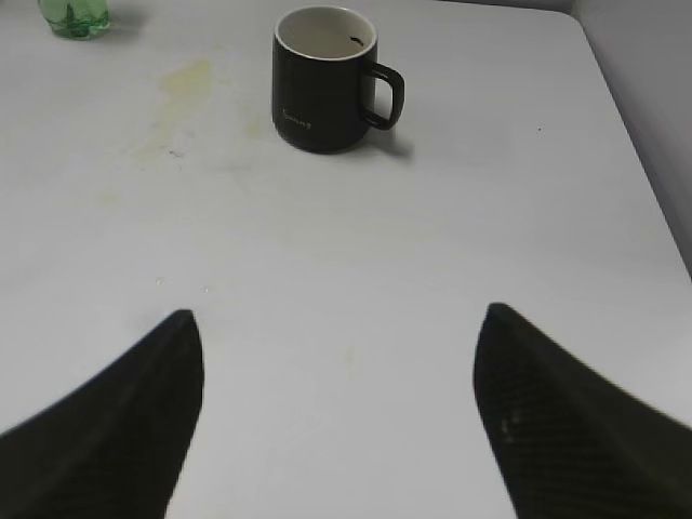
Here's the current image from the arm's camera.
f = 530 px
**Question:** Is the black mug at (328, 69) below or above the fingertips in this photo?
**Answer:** In the photo, the black mug at (328, 69) is above the fingertips.

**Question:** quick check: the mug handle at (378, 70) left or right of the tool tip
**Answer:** Looks like right.

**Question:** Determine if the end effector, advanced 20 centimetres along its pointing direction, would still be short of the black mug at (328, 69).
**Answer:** yes

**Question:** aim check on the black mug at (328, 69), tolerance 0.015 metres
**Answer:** no

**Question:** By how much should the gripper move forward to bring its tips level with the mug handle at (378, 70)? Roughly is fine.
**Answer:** Approximately 32 centimetres.

